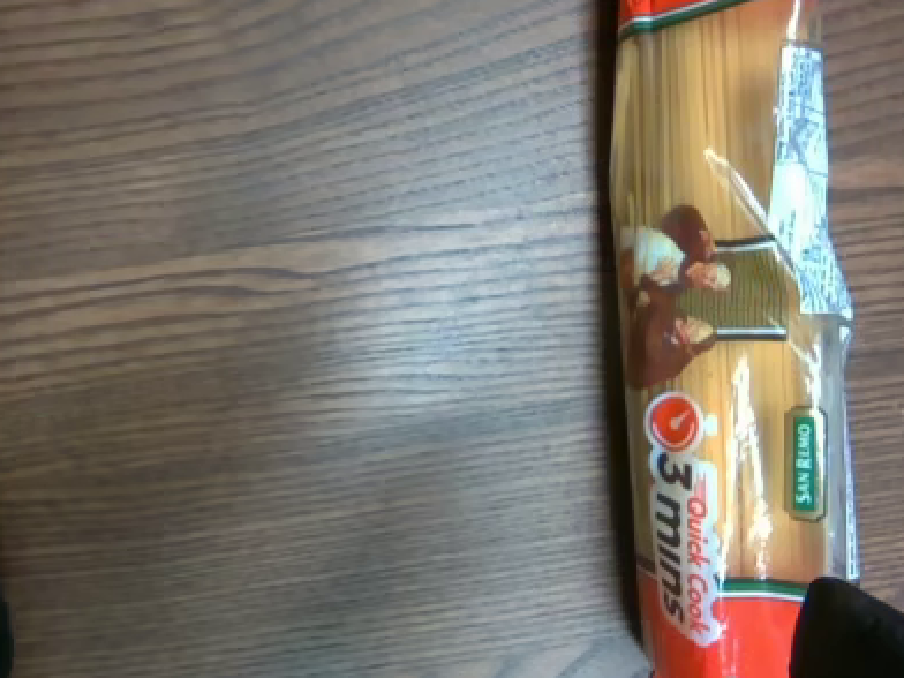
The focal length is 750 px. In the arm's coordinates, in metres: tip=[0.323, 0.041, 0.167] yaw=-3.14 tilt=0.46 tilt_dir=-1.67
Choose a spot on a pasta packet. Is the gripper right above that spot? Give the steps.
Pasta packet: at (736, 303)
Spot straight below the gripper: (362, 451)
Offset right in the image ≈ 0.111 m
Offset up in the image ≈ 0.051 m
Image right, in the arm's axes = (cos(yaw), sin(yaw)) = (cos(-3.14), sin(-3.14)) = (-1.000, -0.002)
Image up, in the arm's axes = (-sin(yaw), cos(yaw)) = (0.002, -1.000)
Move = offset right · image right + offset up · image up = 0.111 · (-1.000, -0.002) + 0.051 · (0.002, -1.000) = (-0.111, -0.051) m
New position = tip + move = (0.323, 0.041) + (-0.111, -0.051) = (0.212, -0.010) m
Length of the move = √((-0.111)² + (-0.051)²) = 0.122 m
Lined up (within 0.02 m)? 0.122 ≥ 0.02, so no
